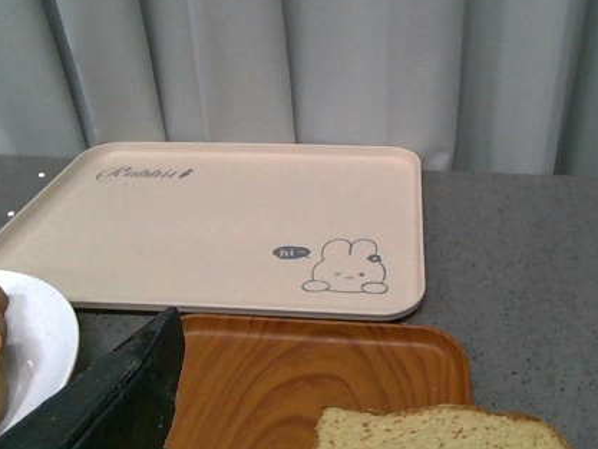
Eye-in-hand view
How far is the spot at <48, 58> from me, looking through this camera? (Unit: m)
About 0.617 metres from the camera.
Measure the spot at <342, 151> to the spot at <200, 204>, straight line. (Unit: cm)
Approximately 16.6 centimetres.
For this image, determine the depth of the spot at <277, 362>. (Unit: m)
0.398 metres.
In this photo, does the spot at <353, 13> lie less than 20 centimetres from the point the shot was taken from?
no
